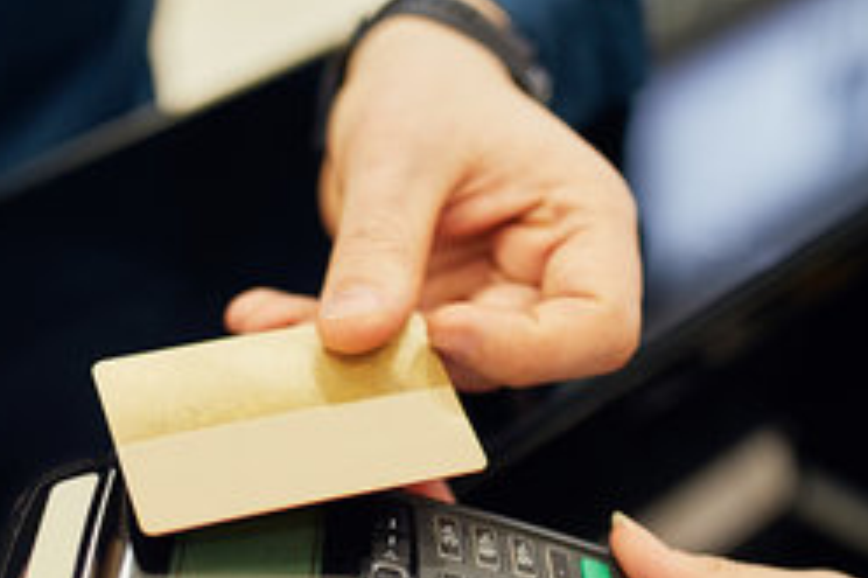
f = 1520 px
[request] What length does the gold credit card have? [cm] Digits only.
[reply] 8.2
